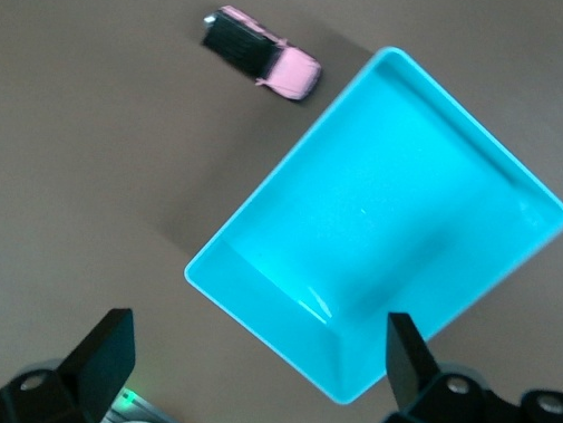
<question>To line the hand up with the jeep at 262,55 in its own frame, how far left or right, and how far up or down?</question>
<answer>Move the gripper 0.018 m to the left and 0.139 m up.</answer>
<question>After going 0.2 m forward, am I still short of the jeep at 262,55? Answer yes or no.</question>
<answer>Yes.</answer>
